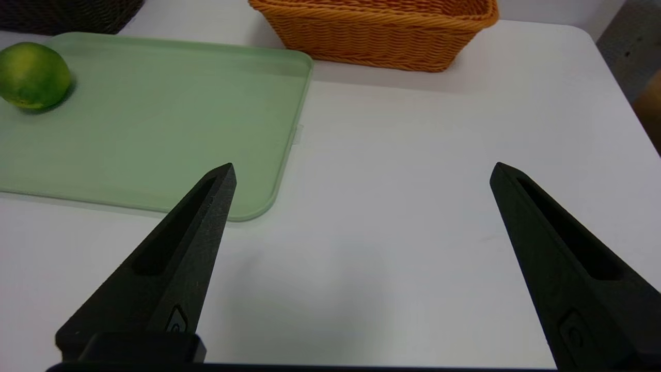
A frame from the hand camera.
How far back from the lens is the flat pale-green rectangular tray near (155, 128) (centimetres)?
37.9 centimetres or so.
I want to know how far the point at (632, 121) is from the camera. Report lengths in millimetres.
Somewhere near 400 millimetres.
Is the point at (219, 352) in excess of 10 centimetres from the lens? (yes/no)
Yes.
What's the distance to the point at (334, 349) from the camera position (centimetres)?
The point at (334, 349) sits about 24.9 centimetres away.
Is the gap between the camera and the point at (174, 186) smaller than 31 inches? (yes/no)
Yes.
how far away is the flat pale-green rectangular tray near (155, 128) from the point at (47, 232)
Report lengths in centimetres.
The distance is about 14.5 centimetres.
